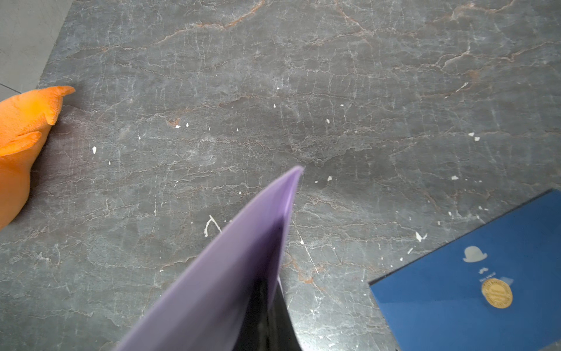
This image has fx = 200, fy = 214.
The gripper is lined up with the round gold seal seen at x=495, y=289 once it moves 22.7 centimetres to the right and 9.6 centimetres down.
The blue envelope seen at x=437, y=310 is positioned to the gripper's right.
Counting only the direction the gripper points, the round gold seal seen at x=495, y=289 is ahead of the jaw tips by 6.9 centimetres.
In the gripper's forward direction, the gap from the tips to the blue envelope seen at x=437, y=310 measures 6.1 centimetres.
In the gripper frame, the vertical correction needed to align with the blue envelope seen at x=437, y=310 is 11.6 centimetres down.
